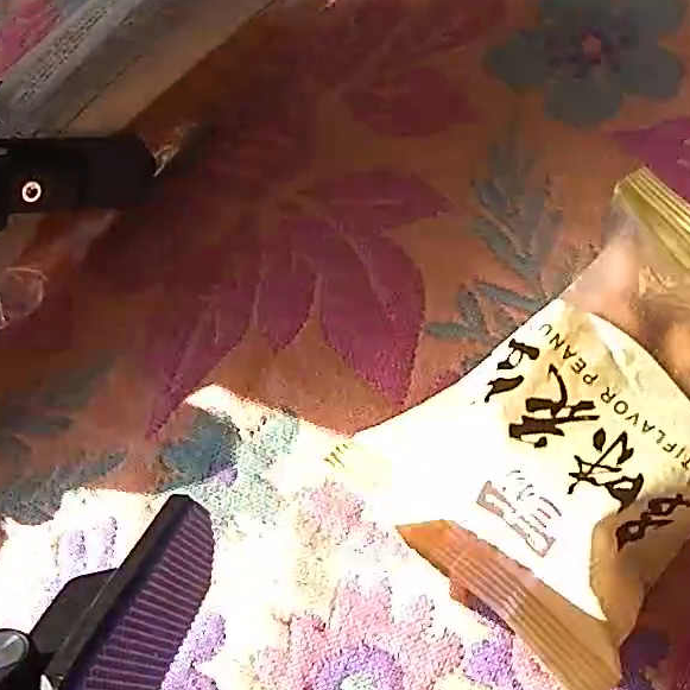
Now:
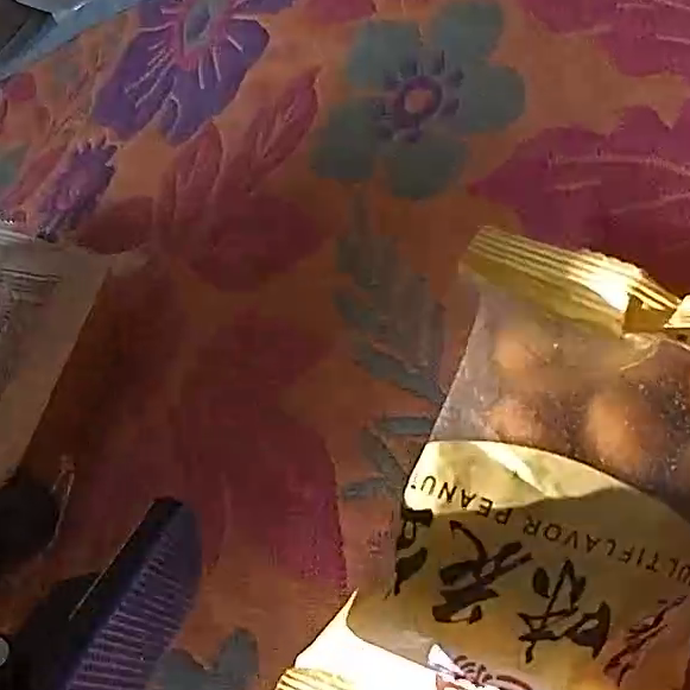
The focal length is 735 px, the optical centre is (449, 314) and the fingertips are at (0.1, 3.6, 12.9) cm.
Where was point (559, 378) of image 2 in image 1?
[660, 299]
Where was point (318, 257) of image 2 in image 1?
[465, 136]
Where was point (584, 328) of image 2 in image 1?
out of view
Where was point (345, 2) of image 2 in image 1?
out of view
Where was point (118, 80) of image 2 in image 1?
out of view
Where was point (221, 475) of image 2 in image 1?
[317, 271]
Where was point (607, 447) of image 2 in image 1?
[681, 364]
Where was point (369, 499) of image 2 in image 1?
[449, 341]
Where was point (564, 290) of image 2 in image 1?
[687, 241]
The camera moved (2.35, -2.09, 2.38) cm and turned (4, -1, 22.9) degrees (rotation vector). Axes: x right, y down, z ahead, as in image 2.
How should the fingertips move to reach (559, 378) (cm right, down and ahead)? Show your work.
Match in image 1: (660, 299)
Lens distortion: small
With the camera's turn undone = (660, 299) rotated by (-4, 1, -22.9) degrees = (661, 265)
Disparity in y = 265 - 378 = -113 px
Pixels from centre = 265 - 314 = -49 px
Depth = (focal length * move down - pixels from centre * move ahead) / disparity = (735 * (-2.09) - (-49) * 2.38) / (-113) = (-1536.15 - (-116.62)) / (-113) = -1419.53 / (-113) = 12.6 cm
Right of the camera = (x - centre x) * depth / focal length = (559 - 449) * 12.6 / 735 = 1.9 cm
Down from the camera = (y - centre y) * depth / focal length = (378 - 314) * 12.6 / 735 = 1.1 cm
Offset = (right, down, depth) - fingertips = (1.9, 1.1, 12.6) - (0.1, 3.6, 12.9) = (1.8, -2.5, -0.3) cm
Between the fingers? no
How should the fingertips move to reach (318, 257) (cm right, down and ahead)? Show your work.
Match in image 1: (465, 136)
Lens distortion: small
With the camera's turn undone = (465, 136) rotated by (-4, 1, -22.9) degrees = (418, 193)
Disparity in x = 418 - 318 = 100 px
Pixels from centre = 418 - 449 = -31 px
Depth = (focal length * move right - pixels from centre * move ahead) / disparity = (735 * 2.35 - (-31) * 2.38) / 100 = (1727.25 - (-73.78)) / 100 = 1801.03 / 100 = 18.0 cm
Right of the camera = (x - centre x) * depth / focal length = (318 - 449) * 18.0 / 735 = -3.2 cm
Down from the camera = (y - centre y) * depth / focal length = (257 - 314) * 18.0 / 735 = -1.4 cm
Offset = (right, down, depth) - fingertips = (-3.2, -1.4, 18.0) - (0.1, 3.6, 12.9) = (-3.3, -5.0, 5.1) cm
Between the fingers? no
